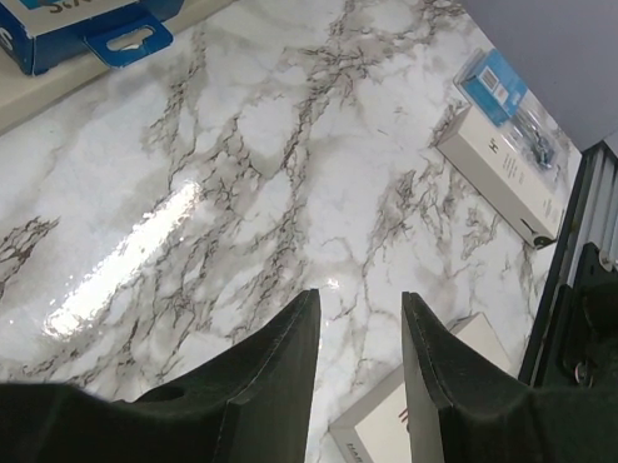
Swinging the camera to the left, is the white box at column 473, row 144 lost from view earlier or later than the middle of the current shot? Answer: earlier
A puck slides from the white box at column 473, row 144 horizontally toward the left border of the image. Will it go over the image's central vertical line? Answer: yes
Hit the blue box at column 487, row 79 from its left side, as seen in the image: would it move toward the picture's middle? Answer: no
